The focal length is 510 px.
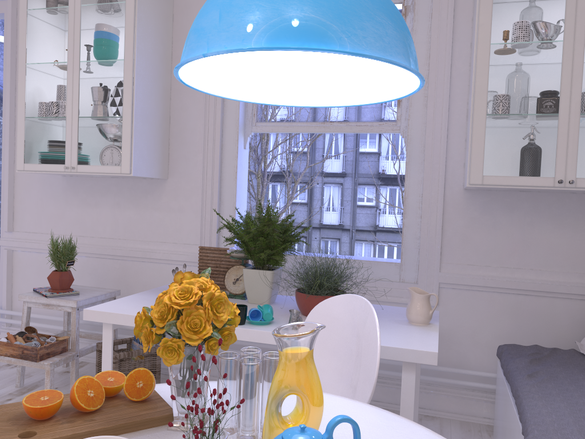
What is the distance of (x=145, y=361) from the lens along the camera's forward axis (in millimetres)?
2850

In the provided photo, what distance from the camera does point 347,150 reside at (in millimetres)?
6277

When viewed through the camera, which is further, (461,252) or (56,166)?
(56,166)

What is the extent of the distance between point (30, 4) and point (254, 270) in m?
2.14

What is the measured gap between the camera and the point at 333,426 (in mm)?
851

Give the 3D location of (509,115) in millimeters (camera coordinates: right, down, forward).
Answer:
(982, -470, 2296)

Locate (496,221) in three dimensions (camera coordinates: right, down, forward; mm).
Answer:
(1085, 11, 2692)

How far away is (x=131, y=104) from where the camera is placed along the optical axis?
285 cm

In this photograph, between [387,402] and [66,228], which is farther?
[66,228]

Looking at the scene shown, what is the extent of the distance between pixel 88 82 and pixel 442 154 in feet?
6.73

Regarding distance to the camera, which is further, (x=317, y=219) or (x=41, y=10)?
(x=317, y=219)

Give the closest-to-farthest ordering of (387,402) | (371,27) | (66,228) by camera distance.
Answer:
(371,27), (387,402), (66,228)

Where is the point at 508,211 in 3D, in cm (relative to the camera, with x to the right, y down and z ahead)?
(114, -4, 267)

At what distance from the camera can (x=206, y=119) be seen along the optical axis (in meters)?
3.14

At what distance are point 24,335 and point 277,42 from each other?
2512mm

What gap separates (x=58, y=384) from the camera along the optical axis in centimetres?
296

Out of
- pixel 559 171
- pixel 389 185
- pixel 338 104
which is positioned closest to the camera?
pixel 338 104

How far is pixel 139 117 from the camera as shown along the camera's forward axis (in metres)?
2.91

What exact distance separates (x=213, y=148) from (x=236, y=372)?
226 cm

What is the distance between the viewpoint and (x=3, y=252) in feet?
11.9

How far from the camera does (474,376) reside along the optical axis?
275cm

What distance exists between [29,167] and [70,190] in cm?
42

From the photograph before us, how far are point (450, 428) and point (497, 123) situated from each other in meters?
1.54
